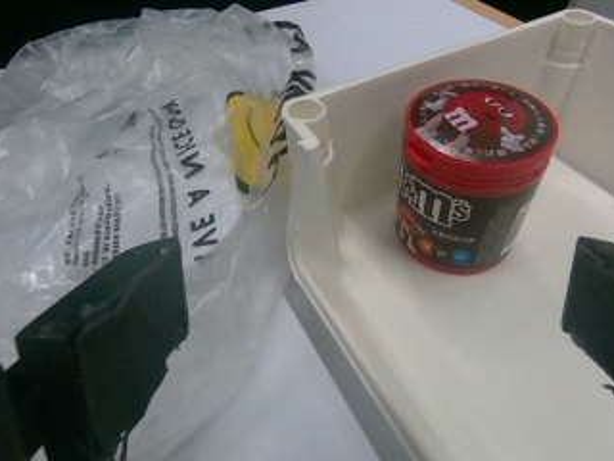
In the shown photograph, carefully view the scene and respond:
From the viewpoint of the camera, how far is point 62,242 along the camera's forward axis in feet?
0.788

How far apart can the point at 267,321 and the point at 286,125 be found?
0.088 metres

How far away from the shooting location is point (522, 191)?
0.543 feet

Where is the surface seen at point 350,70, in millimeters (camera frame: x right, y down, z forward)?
(37, -137, 353)

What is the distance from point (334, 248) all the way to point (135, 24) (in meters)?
0.268

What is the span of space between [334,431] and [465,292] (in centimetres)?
9.1

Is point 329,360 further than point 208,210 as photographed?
No

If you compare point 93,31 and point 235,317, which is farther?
point 93,31

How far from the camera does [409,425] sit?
5.64 inches

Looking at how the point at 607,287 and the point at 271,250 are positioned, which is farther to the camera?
the point at 271,250

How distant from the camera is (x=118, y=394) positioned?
0.206 ft

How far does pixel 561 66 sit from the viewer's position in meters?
0.234

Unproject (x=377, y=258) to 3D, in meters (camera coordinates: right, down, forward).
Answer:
(0.037, 0.015, 0.219)

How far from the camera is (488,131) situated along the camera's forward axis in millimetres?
165

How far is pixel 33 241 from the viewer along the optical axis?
0.240 meters

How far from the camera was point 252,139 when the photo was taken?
0.898ft

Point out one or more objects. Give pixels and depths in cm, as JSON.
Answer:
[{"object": "bag", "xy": [77, 164], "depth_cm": 26.0}, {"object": "can", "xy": [471, 181], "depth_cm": 16.1}]

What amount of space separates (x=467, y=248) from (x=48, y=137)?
232 mm
